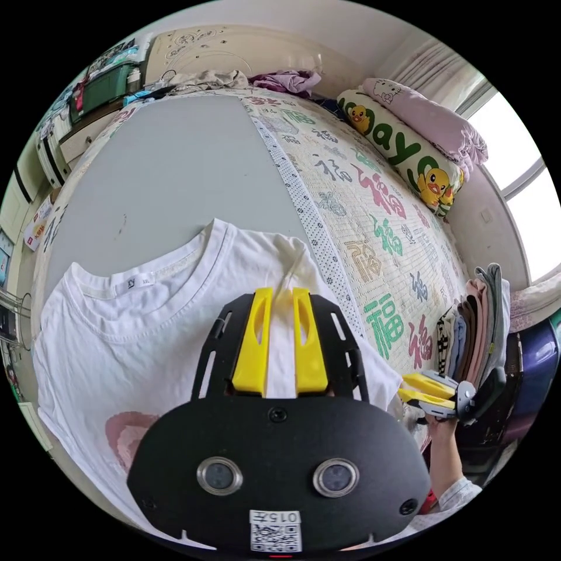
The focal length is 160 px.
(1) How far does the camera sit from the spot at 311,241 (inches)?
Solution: 9.8 in.
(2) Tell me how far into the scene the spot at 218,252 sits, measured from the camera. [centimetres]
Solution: 18.4 cm.
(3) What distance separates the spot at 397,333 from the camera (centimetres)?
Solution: 26.3 cm.
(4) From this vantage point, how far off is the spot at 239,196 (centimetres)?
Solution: 22.8 cm.
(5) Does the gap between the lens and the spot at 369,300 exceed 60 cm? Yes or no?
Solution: No.
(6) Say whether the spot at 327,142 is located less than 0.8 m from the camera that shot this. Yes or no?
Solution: Yes.
